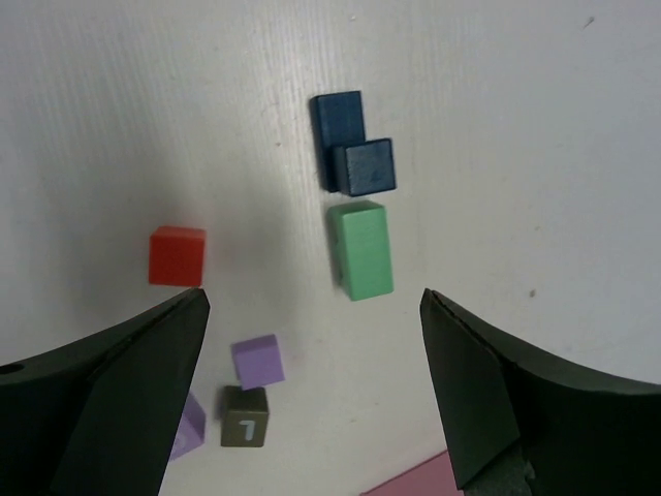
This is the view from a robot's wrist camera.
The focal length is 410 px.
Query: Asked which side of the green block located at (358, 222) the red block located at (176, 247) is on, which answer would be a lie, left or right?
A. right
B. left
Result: A
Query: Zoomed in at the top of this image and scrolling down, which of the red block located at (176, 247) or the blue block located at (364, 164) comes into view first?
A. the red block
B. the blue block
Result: B
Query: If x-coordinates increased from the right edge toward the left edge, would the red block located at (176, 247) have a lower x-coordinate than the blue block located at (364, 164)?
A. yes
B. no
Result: B
